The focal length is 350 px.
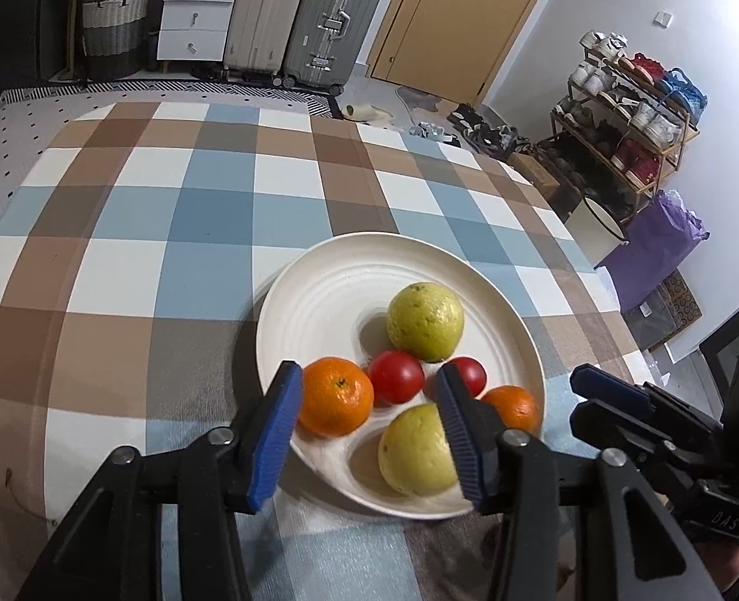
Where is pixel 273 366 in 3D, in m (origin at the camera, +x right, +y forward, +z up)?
(-0.051, 0.177, -0.035)

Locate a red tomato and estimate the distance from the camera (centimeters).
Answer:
(397, 376), 18.4 centimeters

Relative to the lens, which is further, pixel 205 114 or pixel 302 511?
pixel 205 114

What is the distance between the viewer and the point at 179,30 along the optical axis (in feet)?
3.339

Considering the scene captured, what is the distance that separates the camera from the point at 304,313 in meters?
0.212

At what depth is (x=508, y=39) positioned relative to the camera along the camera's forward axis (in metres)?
1.741

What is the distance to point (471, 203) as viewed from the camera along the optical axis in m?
0.393

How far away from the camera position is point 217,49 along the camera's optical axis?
1.174 metres

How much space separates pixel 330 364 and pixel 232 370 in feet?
0.198

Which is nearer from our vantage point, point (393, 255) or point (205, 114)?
point (393, 255)

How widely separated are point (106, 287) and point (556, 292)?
0.419 meters

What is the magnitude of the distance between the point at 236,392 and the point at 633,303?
1.537 meters

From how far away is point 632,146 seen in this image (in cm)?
103.1

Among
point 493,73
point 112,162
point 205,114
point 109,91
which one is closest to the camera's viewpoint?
point 112,162

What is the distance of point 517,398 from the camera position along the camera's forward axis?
0.192m

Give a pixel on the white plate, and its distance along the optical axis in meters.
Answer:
[324,289], 0.227 meters

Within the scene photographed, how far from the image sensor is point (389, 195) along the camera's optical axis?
341 millimetres

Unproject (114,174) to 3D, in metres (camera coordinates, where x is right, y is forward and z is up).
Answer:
(-0.227, 0.228, 0.108)

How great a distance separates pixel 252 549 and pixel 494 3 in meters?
2.603
